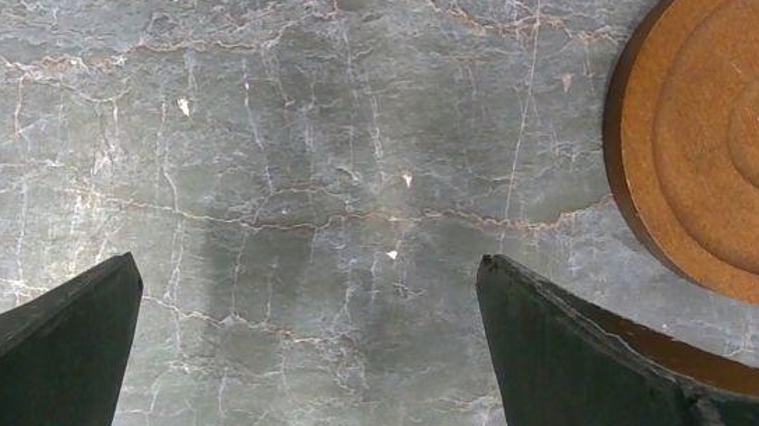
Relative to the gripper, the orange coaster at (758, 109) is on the right.
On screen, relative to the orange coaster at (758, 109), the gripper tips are lower.
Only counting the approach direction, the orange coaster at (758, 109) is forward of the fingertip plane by 5.5 cm.
